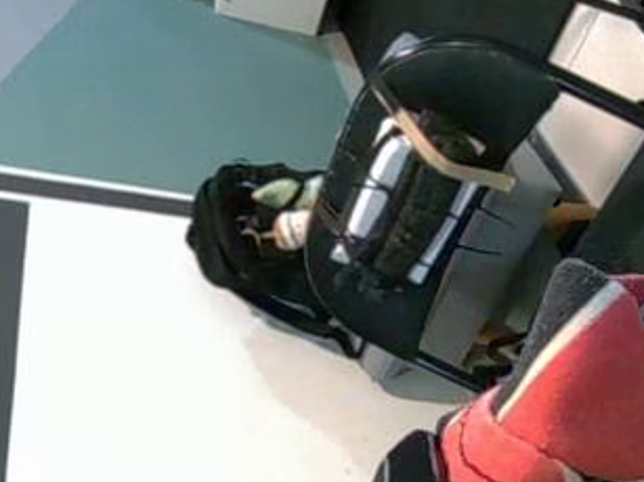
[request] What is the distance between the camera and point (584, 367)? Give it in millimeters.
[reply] 72
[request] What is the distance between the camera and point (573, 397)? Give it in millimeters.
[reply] 73
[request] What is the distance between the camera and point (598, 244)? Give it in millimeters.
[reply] 968
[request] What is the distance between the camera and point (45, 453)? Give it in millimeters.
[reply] 1233
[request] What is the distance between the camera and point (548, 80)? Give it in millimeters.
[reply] 872
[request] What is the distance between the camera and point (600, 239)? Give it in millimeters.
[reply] 965
